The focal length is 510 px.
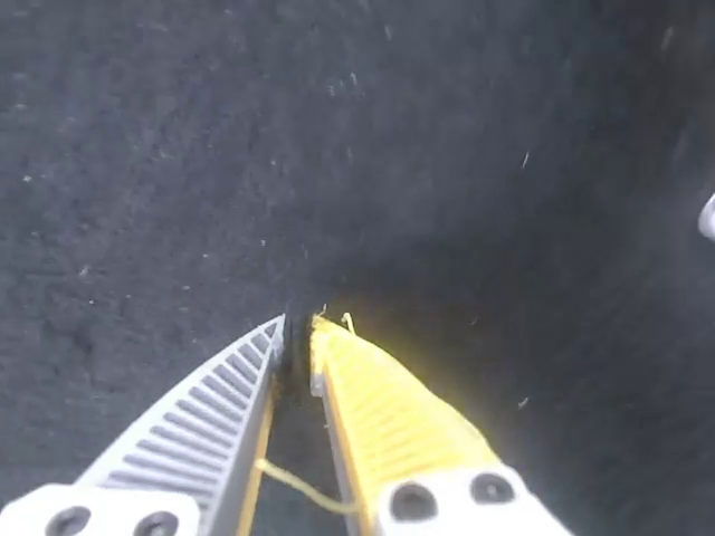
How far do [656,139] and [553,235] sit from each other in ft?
0.125

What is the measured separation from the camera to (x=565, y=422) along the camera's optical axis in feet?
0.530

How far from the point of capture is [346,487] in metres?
0.090

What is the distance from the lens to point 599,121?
0.461ft

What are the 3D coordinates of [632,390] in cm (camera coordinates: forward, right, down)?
(16.1, 9.1, 4.1)

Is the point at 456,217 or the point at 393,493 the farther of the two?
the point at 456,217

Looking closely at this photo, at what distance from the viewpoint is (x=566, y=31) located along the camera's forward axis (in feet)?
0.441

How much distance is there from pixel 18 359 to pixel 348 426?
0.341ft

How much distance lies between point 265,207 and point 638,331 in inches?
4.66

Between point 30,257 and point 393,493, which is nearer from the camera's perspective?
point 393,493

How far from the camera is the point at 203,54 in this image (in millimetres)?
128

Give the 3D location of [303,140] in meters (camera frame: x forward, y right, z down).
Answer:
(0.135, -0.011, -0.032)

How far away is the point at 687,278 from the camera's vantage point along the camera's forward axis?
153mm

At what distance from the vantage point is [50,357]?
0.144 metres

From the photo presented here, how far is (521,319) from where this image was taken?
0.153m

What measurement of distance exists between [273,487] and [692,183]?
5.88 inches

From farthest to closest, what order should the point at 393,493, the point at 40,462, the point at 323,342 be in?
the point at 40,462 → the point at 323,342 → the point at 393,493

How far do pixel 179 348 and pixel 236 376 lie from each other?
4.7cm

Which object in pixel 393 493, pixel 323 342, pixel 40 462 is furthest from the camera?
pixel 40 462

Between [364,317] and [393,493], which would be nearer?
[393,493]

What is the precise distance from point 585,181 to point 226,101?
0.332 ft

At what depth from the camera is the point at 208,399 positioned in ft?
0.326

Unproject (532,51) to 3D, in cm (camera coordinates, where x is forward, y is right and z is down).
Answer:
(13.5, 4.9, -5.5)
